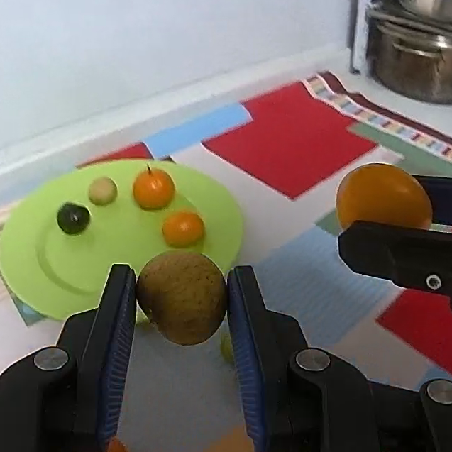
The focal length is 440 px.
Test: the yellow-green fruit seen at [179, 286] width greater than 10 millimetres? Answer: Yes
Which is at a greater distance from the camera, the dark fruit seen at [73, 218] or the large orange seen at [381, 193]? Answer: dark fruit
